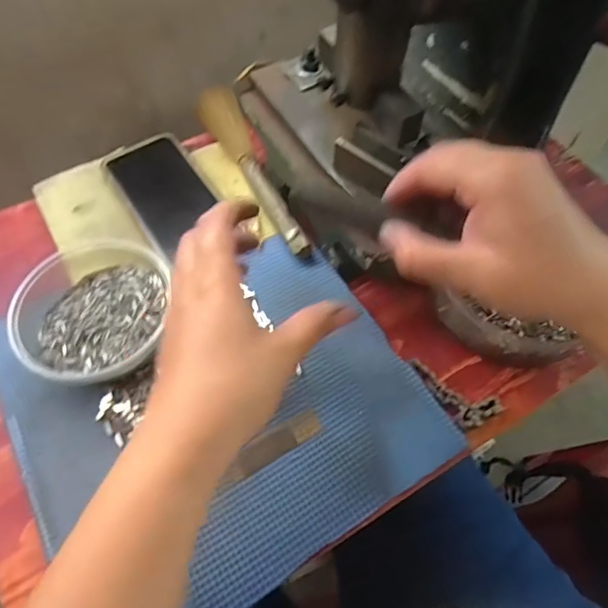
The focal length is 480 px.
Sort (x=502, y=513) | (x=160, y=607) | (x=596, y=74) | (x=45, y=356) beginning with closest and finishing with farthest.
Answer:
(x=160, y=607) → (x=45, y=356) → (x=502, y=513) → (x=596, y=74)

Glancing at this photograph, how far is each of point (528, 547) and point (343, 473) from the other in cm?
25.3

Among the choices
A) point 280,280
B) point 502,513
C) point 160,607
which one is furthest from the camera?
point 502,513

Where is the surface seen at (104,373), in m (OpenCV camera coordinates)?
(-0.141, 0.050, 0.338)

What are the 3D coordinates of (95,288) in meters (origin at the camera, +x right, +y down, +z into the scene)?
(-0.164, -0.013, 0.376)

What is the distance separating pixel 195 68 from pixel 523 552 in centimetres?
64.5

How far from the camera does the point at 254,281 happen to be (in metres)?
0.400

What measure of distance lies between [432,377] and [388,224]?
0.491 ft

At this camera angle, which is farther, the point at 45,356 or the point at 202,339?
the point at 45,356

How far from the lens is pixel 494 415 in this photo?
354 mm

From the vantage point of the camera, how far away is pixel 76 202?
447 mm

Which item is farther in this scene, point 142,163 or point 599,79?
point 599,79

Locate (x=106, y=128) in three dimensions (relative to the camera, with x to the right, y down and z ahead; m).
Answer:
(-0.249, -0.222, 0.603)

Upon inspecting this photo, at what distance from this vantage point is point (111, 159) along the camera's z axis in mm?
461

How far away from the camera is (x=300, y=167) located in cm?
38.1

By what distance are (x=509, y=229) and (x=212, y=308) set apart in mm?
143

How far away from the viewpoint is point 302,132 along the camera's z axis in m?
0.383

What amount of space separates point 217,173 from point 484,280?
306 millimetres

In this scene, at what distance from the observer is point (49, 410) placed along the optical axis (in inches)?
13.71

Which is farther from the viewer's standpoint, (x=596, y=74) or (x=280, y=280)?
(x=596, y=74)

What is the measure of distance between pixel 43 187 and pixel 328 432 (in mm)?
359

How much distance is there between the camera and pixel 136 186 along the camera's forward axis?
43.1 centimetres

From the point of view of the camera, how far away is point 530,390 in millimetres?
371
